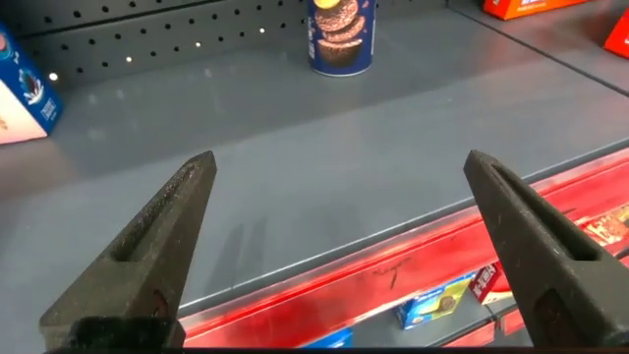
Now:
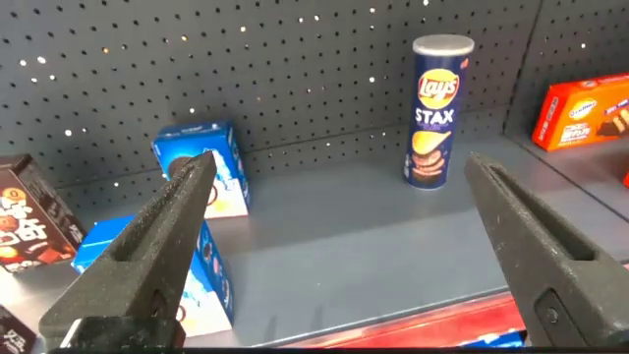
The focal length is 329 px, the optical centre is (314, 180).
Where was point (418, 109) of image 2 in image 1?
out of view
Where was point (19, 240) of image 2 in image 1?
out of view
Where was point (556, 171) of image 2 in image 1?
[518, 42]
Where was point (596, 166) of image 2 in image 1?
[566, 32]
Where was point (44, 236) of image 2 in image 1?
out of view
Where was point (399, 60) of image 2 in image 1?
out of view
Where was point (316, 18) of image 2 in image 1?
out of view
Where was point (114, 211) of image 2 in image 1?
out of view
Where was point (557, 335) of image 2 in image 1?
on the gripper
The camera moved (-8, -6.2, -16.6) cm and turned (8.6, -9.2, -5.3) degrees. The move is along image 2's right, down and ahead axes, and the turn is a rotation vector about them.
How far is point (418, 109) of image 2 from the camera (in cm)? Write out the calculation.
In image 1: out of view, so can't triangulate
Depth by eye ≈ 41.9 cm
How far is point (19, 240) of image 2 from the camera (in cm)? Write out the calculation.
In image 1: out of view, so can't triangulate
Depth by eye ≈ 41.9 cm
